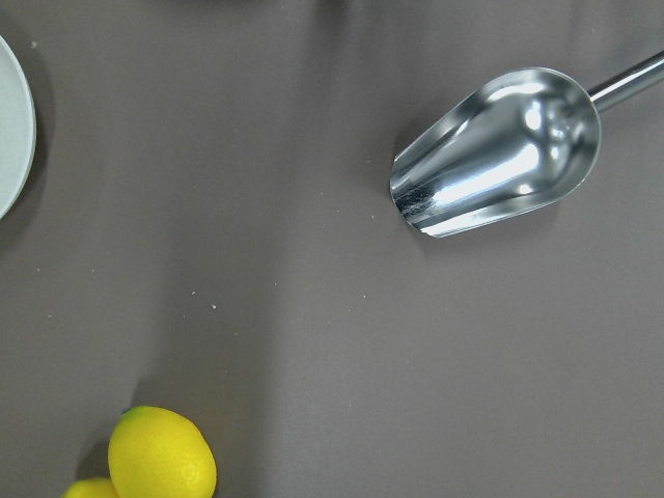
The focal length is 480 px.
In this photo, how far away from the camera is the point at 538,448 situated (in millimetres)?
378

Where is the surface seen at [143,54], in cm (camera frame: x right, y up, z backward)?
(-14.6, 14.9, -36.9)

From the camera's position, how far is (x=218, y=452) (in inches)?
14.85

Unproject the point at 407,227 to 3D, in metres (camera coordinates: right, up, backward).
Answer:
(0.057, 0.015, -0.373)

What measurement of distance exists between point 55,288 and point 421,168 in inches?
11.70

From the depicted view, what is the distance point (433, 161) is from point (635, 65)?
6.86 inches

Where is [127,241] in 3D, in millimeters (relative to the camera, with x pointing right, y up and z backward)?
(-160, 5, -373)

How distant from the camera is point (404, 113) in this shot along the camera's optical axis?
370 millimetres

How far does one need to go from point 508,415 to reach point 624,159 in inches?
8.62

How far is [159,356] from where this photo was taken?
0.38 meters

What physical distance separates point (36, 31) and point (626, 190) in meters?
0.47

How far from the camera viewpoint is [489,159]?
34.9 cm

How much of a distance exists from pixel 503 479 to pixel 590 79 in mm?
320

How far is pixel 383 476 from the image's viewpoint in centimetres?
37.8

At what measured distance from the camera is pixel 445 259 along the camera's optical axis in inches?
14.70

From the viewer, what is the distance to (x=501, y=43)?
36.9 cm

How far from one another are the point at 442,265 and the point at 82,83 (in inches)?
12.30

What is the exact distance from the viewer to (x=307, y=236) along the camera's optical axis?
1.223 ft
